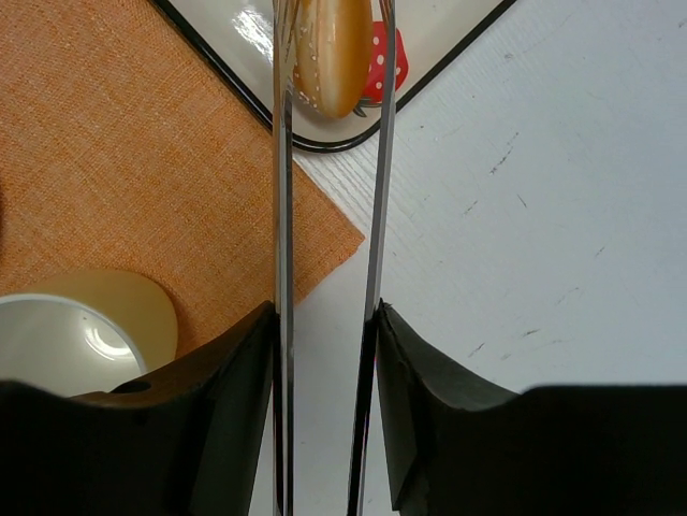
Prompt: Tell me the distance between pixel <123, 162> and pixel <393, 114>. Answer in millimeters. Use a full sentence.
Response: In the real scene, pixel <123, 162> and pixel <393, 114> are separated by 161 mm, point to point.

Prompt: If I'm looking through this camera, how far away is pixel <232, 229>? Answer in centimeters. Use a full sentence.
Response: In this image, the depth of pixel <232, 229> is roughly 25.4 cm.

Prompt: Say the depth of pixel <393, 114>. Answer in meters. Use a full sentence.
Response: The estimated depth of pixel <393, 114> from the camera is 0.256 m.

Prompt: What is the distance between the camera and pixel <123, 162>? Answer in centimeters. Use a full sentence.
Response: From the viewpoint of this photo, pixel <123, 162> is 24.1 cm away.

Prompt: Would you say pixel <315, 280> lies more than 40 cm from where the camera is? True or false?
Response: False

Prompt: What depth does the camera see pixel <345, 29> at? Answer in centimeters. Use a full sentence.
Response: Pixel <345, 29> appears at a camera distance of 20.6 cm.

